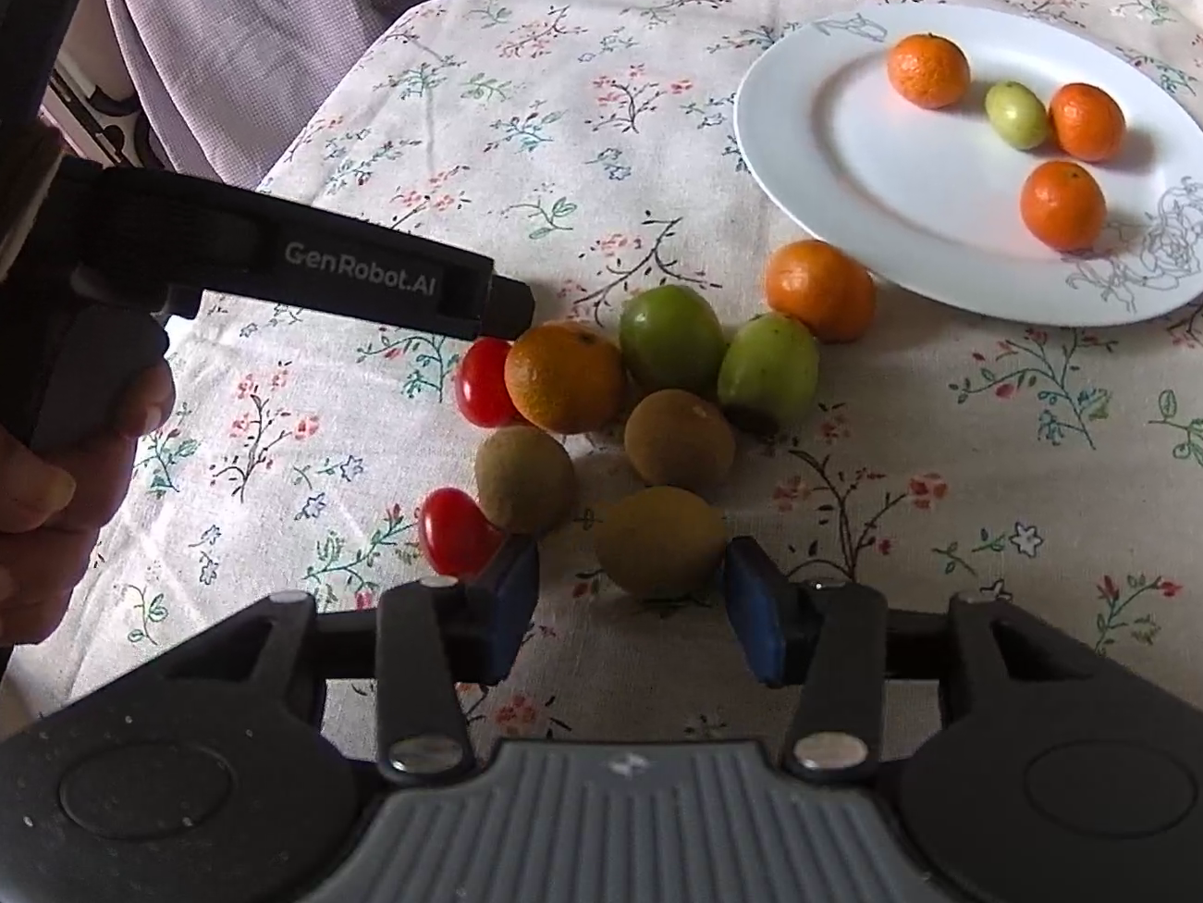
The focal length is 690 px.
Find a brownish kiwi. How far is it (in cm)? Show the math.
Location: (525, 471)
Endpoints: (477, 487), (574, 474)
Apparent size = √((574 - 477)² + (487 - 474)²) = 98 px
True size ≈ 2.6 cm
Depth = focal length × true size / apparent size = 690 × 2.6 / 98 = 18.3 cm
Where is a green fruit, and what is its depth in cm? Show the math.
Location: (772, 366)
Endpoints: (751, 431), (789, 317)
Apparent size = √((789 - 751)² + (431 - 317)²) = 120 px
True size ≈ 3.2 cm
Depth = focal length × true size / apparent size = 690 × 3.2 / 120 = 18.4 cm
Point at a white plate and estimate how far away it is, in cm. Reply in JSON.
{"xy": [915, 191], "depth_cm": 22.0}
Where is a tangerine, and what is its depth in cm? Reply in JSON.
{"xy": [1064, 208], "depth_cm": 17.7}
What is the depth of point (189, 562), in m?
0.205
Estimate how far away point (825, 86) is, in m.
0.259
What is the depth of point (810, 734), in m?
0.061
